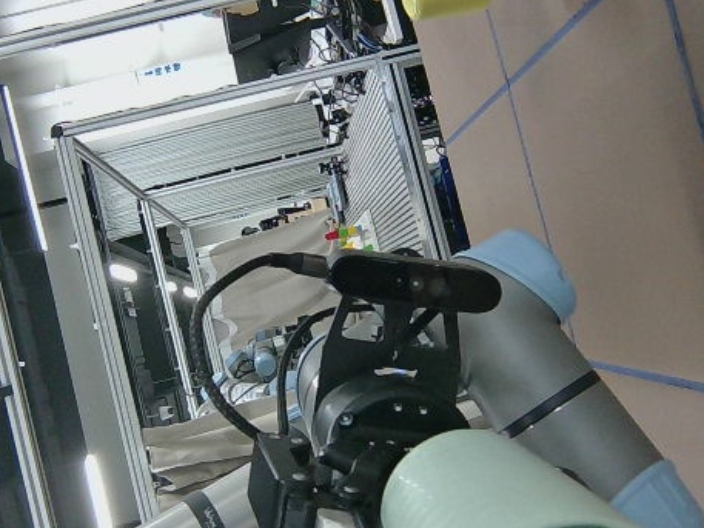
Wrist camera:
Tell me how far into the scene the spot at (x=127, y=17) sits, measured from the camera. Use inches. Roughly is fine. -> Approx. 52 in
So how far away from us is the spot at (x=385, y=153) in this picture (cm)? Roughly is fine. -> Approx. 222 cm
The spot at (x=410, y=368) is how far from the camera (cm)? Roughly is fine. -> Approx. 36 cm
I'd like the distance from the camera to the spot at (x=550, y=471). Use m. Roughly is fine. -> Approx. 0.25 m
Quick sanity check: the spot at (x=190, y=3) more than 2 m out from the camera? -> No
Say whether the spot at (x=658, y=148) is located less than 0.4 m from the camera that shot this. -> No
